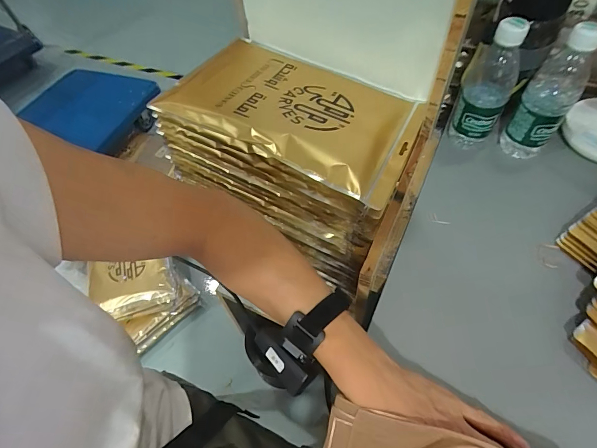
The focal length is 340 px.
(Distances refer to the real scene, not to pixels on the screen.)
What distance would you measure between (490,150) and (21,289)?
583mm

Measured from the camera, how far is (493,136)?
1.762ft

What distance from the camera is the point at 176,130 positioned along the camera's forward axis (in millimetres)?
513

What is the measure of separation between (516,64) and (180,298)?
1.00m

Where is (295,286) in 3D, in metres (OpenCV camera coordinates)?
(-0.003, 0.058, 0.325)

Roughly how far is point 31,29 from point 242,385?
2.25 m

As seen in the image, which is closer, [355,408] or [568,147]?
[355,408]

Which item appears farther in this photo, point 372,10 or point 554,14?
point 372,10

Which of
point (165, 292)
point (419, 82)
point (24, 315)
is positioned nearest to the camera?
point (24, 315)

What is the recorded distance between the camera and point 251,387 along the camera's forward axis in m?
1.00

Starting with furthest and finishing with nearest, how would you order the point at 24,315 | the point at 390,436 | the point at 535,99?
the point at 535,99 > the point at 390,436 > the point at 24,315

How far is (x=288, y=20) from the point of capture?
22.90 inches

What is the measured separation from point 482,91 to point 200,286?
970 millimetres

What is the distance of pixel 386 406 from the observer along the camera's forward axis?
0.973 feet

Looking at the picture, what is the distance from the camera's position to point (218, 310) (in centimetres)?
109.6

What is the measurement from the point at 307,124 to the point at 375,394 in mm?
344

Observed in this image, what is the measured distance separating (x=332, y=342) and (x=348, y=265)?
0.26m

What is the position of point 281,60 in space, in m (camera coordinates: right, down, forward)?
(-0.028, -0.275, 0.576)

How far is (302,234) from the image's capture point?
1.834ft

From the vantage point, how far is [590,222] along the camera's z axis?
1.378ft

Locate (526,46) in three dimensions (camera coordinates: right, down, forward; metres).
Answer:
(0.304, -0.237, 0.454)

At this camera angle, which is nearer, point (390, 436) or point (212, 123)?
point (390, 436)

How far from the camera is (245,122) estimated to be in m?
0.47
